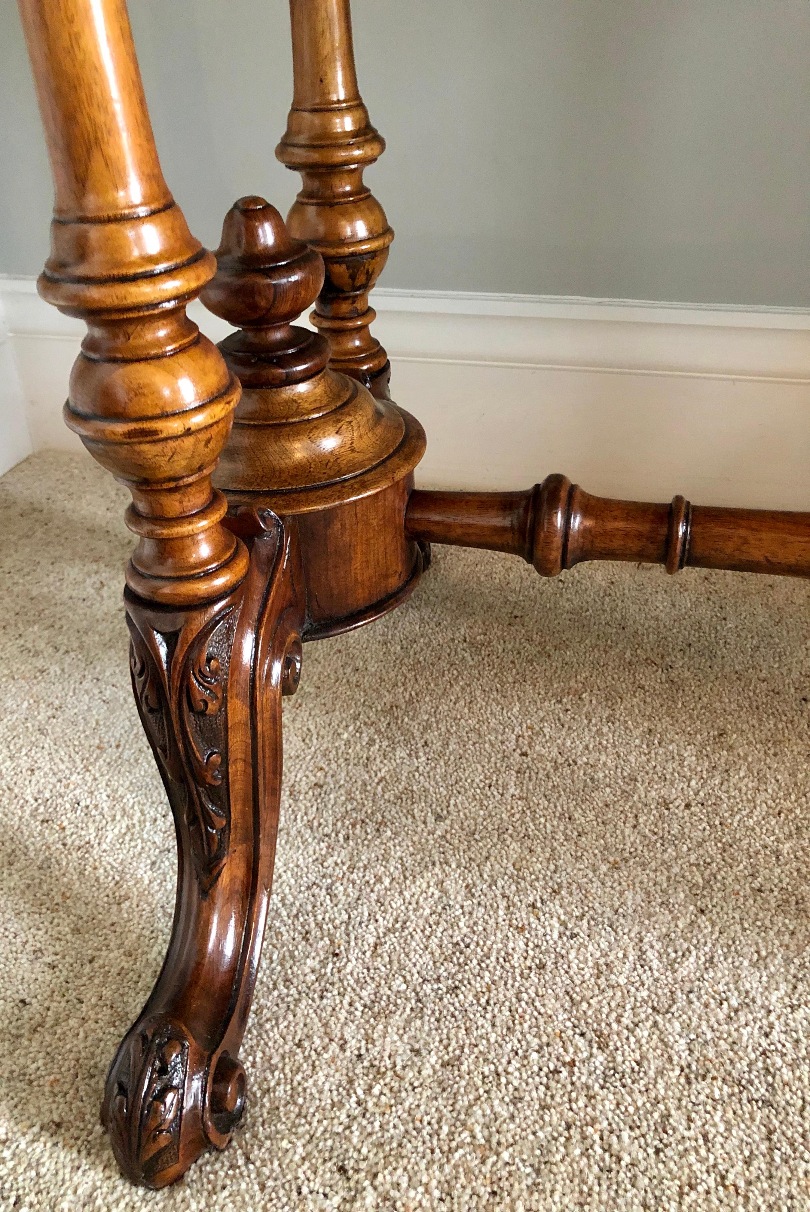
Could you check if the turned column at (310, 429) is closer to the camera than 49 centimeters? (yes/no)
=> No.
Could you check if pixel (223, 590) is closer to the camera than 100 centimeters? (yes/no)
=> Yes.
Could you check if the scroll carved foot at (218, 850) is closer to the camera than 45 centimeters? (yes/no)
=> No.
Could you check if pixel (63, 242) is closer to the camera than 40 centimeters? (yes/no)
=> No.
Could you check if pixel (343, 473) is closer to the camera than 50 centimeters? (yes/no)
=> No.
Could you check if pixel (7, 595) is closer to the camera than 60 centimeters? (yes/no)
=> No.
